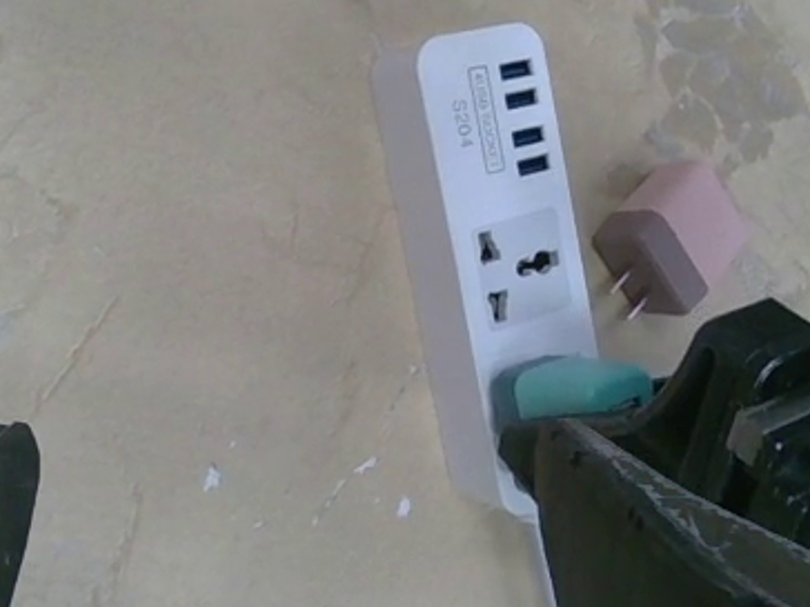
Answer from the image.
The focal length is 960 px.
Q: To hold on to the plug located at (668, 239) for as long as possible while panning, which way should the camera go, right or left?
A: right
Q: To look directly at the plug, should a person sharing the camera's viewpoint turn left or right?
A: right
